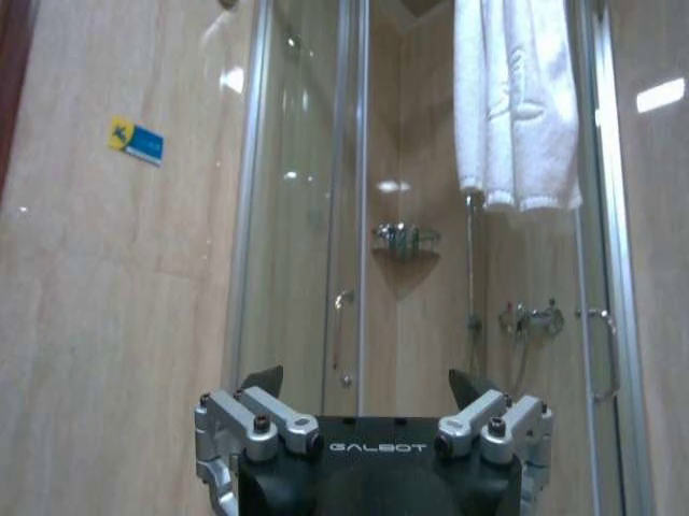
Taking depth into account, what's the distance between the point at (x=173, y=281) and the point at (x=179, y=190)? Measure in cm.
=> Roughly 18.0 centimetres.
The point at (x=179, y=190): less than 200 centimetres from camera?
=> Yes
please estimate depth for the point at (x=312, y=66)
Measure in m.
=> It's 1.031 metres away.
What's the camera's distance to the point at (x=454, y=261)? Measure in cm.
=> Estimated at 145.5 centimetres.
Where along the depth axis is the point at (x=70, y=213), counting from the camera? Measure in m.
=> 0.745 metres from the camera.
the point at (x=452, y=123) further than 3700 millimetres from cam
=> No
